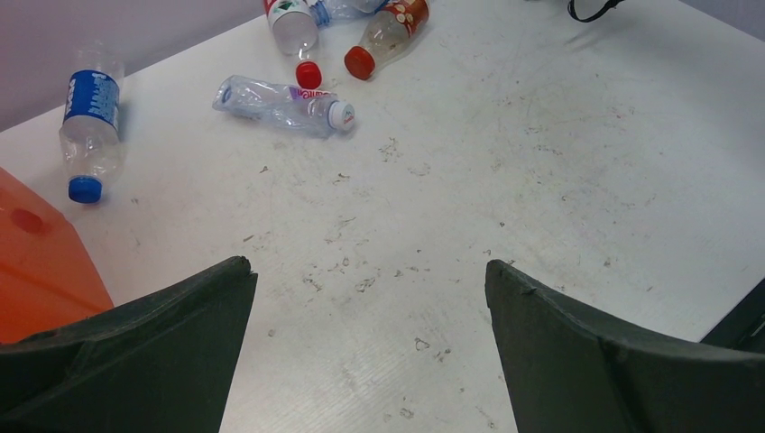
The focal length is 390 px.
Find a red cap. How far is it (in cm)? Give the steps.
Position in the image: (359, 62)
Endpoints: (348, 52), (371, 75)
Apparent span = sqrt((371 - 348)**2 + (75 - 52)**2) = 33 px
Real span ~ 4.1 cm
Distance = focal length * real span / apparent span = 390 * 4.1 / 33 = 48.5 cm
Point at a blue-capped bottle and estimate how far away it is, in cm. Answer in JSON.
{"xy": [91, 148], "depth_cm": 46.1}
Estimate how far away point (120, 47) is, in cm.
54.7
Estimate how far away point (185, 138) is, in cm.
49.9
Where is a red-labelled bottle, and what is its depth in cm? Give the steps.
Position in the image: (394, 38)
Endpoints: (369, 23), (405, 49)
Apparent span = sqrt((405 - 369)**2 + (49 - 23)**2) = 44 px
Real span ~ 6.0 cm
Distance = focal length * real span / apparent span = 390 * 6.0 / 44 = 53.2 cm
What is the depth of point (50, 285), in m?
0.302
